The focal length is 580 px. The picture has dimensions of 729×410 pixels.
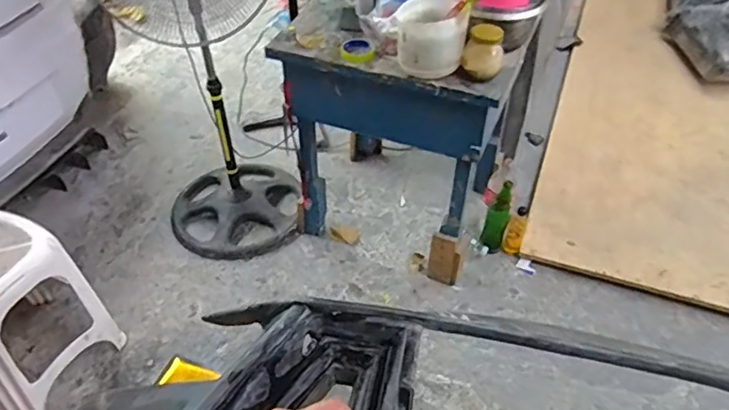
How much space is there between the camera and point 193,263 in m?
1.962

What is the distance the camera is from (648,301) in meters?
1.964

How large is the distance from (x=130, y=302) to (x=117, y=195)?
2.014ft

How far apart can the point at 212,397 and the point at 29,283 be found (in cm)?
93.0

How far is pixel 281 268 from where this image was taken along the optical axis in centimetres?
196.5

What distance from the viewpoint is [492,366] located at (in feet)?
5.516

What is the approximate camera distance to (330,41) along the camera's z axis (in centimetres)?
157.0

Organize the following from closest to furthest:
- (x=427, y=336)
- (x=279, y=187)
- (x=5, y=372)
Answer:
(x=5, y=372)
(x=427, y=336)
(x=279, y=187)

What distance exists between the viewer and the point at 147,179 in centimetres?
233.2

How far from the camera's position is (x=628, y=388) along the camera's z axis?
1.667 m

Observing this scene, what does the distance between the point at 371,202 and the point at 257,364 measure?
5.070 feet

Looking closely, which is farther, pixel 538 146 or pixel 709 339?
pixel 538 146

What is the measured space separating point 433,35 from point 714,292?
50.50 inches

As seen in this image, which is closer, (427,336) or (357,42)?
(357,42)

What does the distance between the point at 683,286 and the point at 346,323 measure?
5.089ft

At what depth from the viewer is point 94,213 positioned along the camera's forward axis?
2175 mm

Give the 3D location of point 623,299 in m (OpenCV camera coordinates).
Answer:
(0.857, 0.313, 1.956)

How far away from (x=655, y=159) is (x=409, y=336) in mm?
2086

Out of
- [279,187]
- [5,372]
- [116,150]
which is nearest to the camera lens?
[5,372]

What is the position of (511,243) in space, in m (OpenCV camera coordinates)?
(0.491, 0.129, 1.966)

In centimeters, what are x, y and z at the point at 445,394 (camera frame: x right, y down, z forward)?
(22.4, 52.3, 160.5)

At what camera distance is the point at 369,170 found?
2.314m
